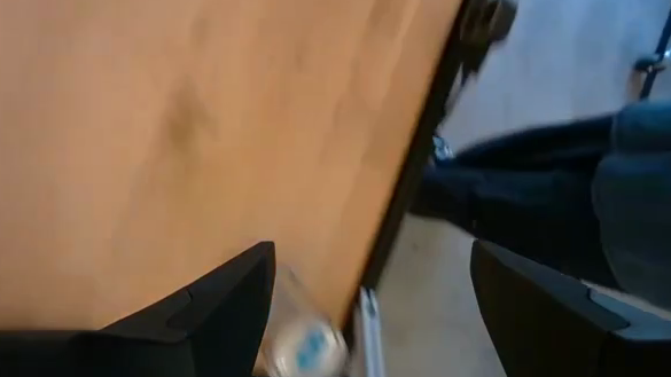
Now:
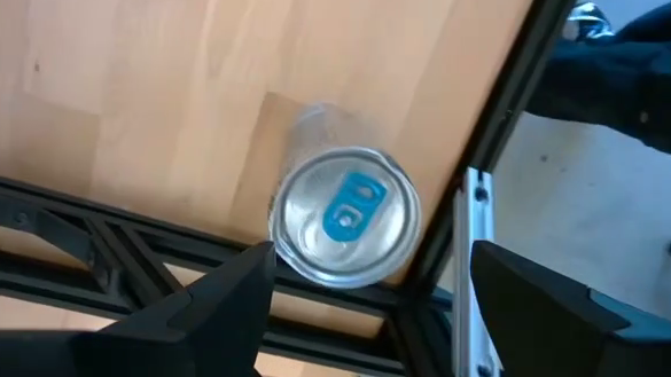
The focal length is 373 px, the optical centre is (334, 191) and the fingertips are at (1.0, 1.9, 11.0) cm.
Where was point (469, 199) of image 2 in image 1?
[363, 316]
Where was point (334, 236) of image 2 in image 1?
[300, 371]
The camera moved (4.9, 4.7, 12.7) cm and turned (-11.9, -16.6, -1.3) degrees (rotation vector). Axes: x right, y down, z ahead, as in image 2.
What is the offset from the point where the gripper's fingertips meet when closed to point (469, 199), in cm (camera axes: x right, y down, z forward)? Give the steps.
Same point in image 1: (363, 316)
Lens distortion: small
Without the rotation = (363, 316) rotated by (11.9, 16.6, 1.3) degrees = (472, 241)
Shift in y = 241 - 199 = 42 px
Pixels from centre = 241 - 191 = 50 px
Depth = (focal length * move down - pixels from centre * move ahead) / shift = (373 * 4.7 - 50 * 12.7) / 42 = (1753.1 - 635) / 42 = 1118.1 / 42 = 26.6 cm
Right of the camera = (x - centre x) * depth / focal length = (469 - 334) * 26.6 / 373 = 9.6 cm
Down from the camera = (y - centre y) * depth / focal length = (199 - 191) * 26.6 / 373 = 0.6 cm
From the fingertips = (right, down, depth) - fingertips = (9.6, 0.6, 26.6) - (1.0, 1.9, 11.0) = (8.6, -1.3, 15.6) cm
Between the fingers? no
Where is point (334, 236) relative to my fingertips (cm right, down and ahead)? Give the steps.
Same point in image 1: (300, 371)
Lens distortion: small
Without the rotation = (300, 371) rotated by (11.9, 16.6, 1.3) degrees = (405, 285)
Shift in x = 405 - 334 = 71 px
Pixels from centre = 405 - 334 = 71 px
Depth = (focal length * move right - pixels from centre * move ahead) / shift = (373 * 4.9 - 71 * 12.7) / 71 = (1827.7 - 901.7) / 71 = 926 / 71 = 13.0 cm
Right of the camera = (x - centre x) * depth / focal length = (334 - 334) * 13.0 / 373 = 0.0 cm
Down from the camera = (y - centre y) * depth / focal length = (236 - 191) * 13.0 / 373 = 1.6 cm
From the fingertips = (right, down, depth) - fingertips = (0.0, 1.6, 13.0) - (1.0, 1.9, 11.0) = (-1.0, -0.3, 2.0) cm
Between the fingers? no
